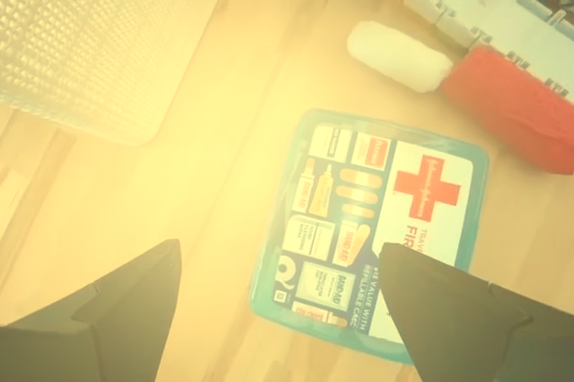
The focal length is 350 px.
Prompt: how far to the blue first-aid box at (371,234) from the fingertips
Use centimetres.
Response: about 14.3 cm

